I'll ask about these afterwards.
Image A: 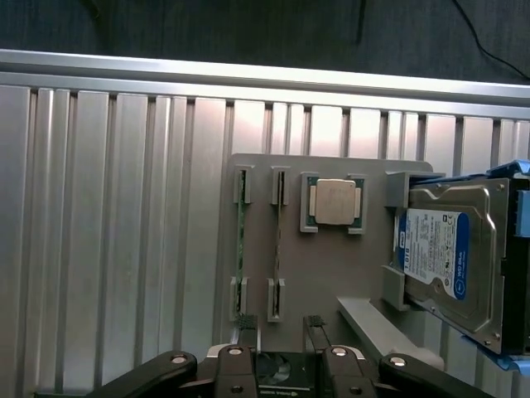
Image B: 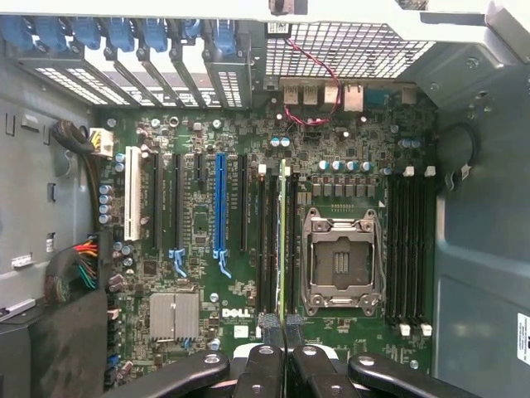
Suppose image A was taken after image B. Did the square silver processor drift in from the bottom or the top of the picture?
the bottom
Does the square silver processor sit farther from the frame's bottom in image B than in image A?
no
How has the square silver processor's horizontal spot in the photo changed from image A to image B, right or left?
left
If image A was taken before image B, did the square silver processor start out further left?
no
